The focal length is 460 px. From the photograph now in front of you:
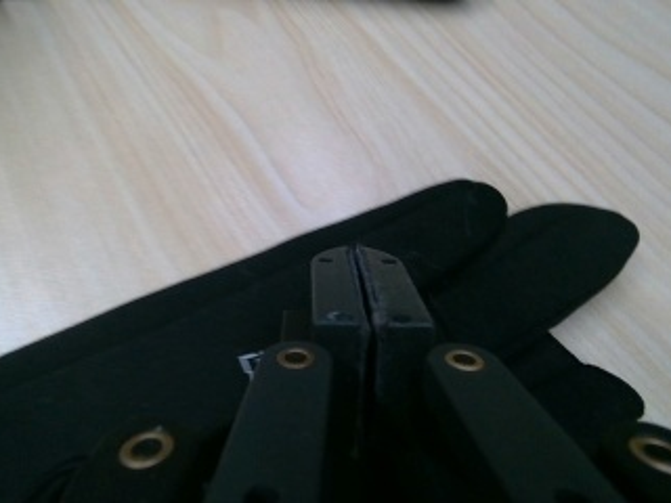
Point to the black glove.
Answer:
(179,346)

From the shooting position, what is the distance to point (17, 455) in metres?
0.083

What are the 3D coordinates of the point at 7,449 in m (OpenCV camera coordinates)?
(-0.063, 0.038, 0.083)

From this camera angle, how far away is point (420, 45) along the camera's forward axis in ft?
0.562

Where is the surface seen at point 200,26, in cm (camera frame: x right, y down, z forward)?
(-5.2, -8.6, 17.1)

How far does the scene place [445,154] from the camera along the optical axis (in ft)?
0.492

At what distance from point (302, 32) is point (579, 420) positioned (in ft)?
0.501

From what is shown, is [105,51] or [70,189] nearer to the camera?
[70,189]

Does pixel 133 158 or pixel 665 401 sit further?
pixel 133 158

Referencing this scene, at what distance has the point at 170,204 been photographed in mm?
136

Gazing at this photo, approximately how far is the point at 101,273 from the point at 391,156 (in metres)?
0.095

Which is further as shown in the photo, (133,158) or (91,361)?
(133,158)

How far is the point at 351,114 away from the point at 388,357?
103 mm

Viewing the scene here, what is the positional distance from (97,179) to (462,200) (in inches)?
4.34

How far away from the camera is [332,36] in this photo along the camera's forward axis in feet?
0.562

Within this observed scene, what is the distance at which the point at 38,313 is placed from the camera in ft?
0.390

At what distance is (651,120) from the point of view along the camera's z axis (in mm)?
162

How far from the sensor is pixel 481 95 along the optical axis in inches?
6.39
